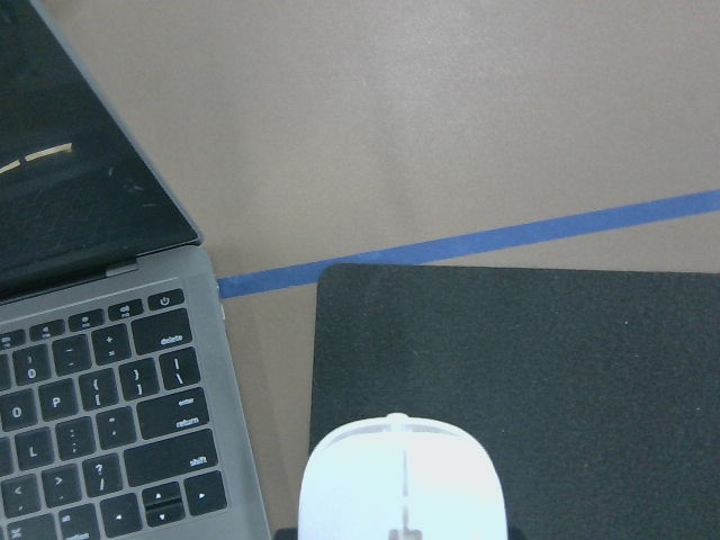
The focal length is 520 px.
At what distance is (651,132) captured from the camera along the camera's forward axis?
0.834ft

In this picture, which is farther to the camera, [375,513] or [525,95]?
[525,95]

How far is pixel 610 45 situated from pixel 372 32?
119 millimetres

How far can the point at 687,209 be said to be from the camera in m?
0.25

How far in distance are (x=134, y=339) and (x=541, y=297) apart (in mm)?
191

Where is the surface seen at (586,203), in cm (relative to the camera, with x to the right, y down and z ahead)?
(10.9, -3.3, 25.1)

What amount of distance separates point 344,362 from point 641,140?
0.18 m

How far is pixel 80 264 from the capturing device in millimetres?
242

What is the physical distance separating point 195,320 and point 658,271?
8.61 inches

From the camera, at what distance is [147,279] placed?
0.803 ft

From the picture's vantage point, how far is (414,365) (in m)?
0.24

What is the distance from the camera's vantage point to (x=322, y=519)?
14.1 centimetres

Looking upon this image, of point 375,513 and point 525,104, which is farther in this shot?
point 525,104

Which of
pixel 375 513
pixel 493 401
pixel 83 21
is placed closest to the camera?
pixel 375 513

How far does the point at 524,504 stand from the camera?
236 millimetres

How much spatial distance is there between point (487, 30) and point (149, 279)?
0.677 ft

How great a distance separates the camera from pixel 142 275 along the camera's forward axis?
0.804ft

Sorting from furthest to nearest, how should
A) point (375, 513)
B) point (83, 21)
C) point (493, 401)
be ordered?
1. point (83, 21)
2. point (493, 401)
3. point (375, 513)

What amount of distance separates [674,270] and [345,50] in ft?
0.63

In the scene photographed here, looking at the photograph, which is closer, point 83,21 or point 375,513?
point 375,513

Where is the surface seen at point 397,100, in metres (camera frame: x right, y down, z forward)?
(0.019, -0.085, 0.260)

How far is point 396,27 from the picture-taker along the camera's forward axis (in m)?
0.26

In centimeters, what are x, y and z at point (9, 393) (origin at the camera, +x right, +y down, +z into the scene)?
(-16.2, 5.6, 24.1)
